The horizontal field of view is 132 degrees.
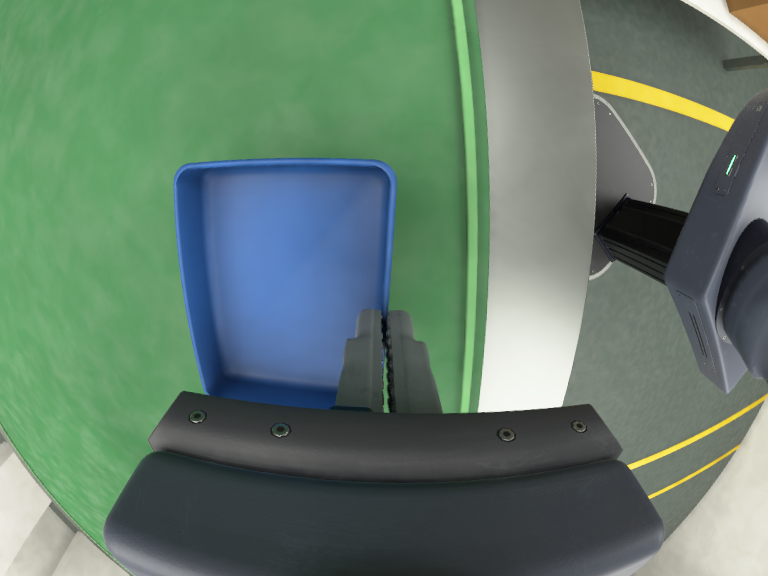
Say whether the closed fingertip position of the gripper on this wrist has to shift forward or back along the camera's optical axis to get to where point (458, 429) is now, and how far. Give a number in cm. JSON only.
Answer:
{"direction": "back", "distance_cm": 9.3}

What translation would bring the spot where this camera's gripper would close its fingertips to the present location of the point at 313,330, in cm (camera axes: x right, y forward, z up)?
(-4.1, 2.7, -0.5)

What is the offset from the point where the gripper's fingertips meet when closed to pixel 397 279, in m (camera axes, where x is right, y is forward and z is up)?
(0.010, 0.080, 0.026)

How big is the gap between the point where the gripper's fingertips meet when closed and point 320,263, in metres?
0.049

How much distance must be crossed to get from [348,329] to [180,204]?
0.115 meters

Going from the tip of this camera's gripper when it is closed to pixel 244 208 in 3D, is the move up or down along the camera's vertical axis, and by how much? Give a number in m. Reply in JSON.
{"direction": "up", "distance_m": 0.063}

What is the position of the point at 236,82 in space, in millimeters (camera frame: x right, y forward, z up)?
(-105, 189, 147)

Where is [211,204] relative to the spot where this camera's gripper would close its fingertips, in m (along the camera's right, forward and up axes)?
(-0.097, 0.003, 0.066)

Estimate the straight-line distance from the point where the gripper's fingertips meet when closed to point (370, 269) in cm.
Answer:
3.3

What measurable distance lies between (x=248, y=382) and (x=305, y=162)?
0.145 meters

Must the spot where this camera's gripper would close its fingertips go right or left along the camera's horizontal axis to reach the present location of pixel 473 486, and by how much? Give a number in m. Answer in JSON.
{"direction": "right", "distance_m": 0.017}

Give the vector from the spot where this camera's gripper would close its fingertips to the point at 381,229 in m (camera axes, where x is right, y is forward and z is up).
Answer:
(-0.001, 0.005, 0.049)

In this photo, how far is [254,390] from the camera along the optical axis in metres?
0.193

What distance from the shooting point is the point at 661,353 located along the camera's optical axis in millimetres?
1298

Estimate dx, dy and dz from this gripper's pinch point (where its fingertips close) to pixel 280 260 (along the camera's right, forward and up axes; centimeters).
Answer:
(-5.7, 1.3, 3.5)

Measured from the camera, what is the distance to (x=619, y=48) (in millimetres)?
821

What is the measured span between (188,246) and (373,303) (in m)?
0.106

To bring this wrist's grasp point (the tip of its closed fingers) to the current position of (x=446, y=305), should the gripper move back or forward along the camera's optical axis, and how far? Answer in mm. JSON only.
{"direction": "forward", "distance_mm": 87}

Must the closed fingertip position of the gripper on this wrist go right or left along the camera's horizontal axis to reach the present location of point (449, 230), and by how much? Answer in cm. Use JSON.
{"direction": "right", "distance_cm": 4.6}

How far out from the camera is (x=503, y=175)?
22.4 cm
